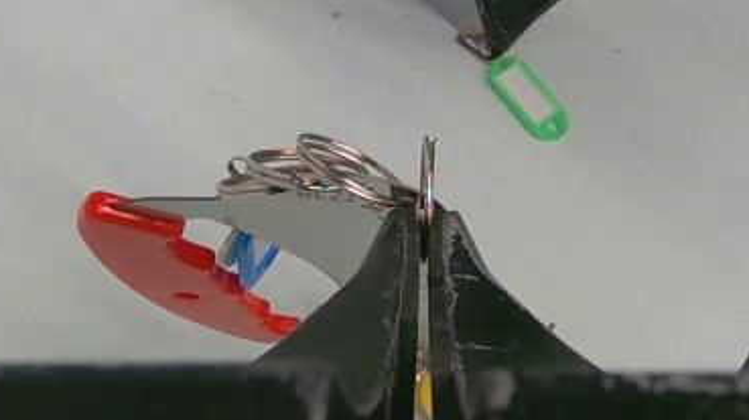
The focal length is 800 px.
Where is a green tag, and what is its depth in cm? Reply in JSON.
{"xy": [514, 82], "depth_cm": 38.6}
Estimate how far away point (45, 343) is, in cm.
29.3
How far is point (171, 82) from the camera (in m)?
0.349
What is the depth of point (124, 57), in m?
0.349
